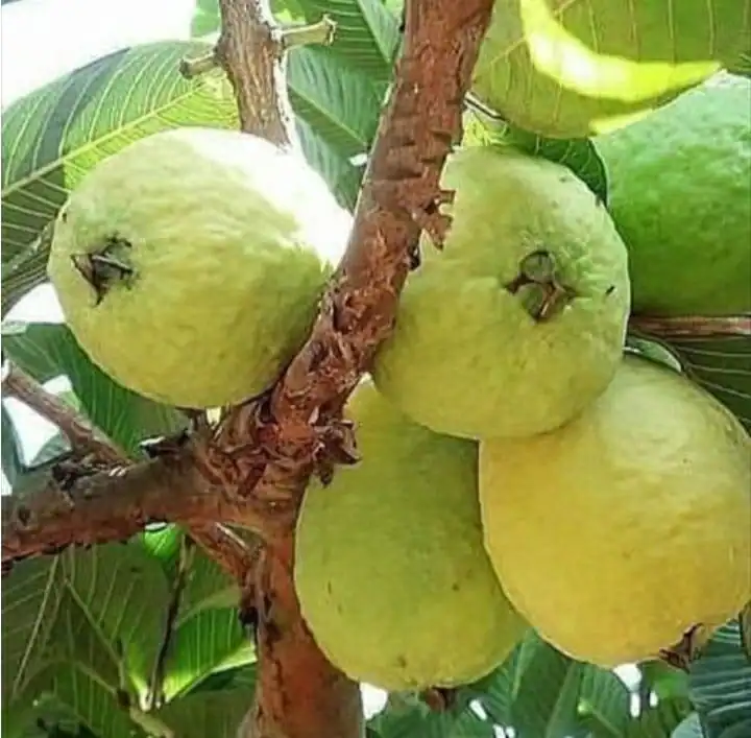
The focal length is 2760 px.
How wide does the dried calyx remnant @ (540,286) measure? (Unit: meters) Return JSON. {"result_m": 0.017}
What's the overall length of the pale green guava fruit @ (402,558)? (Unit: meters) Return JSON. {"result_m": 0.087}
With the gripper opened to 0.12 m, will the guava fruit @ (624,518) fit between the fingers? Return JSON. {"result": true}
